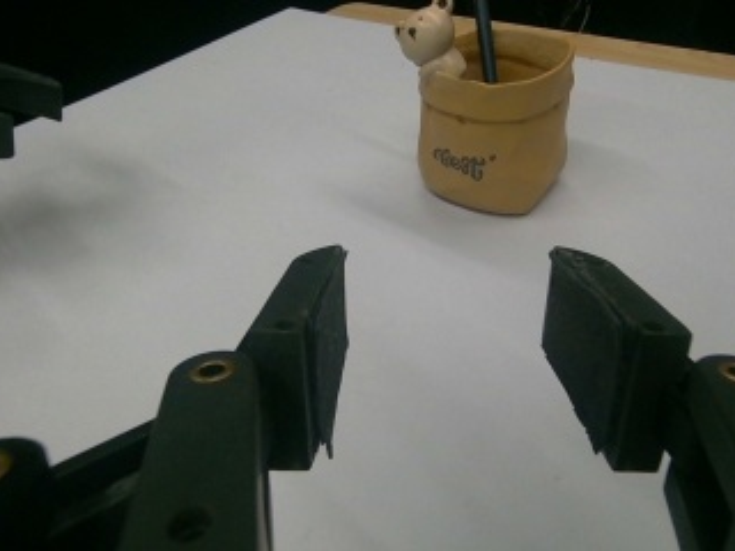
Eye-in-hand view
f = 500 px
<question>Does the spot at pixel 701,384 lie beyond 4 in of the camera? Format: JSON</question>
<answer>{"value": false}</answer>
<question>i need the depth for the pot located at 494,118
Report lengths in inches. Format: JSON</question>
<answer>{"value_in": 9.1}</answer>
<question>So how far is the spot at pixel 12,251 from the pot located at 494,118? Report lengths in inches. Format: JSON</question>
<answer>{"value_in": 12.3}</answer>
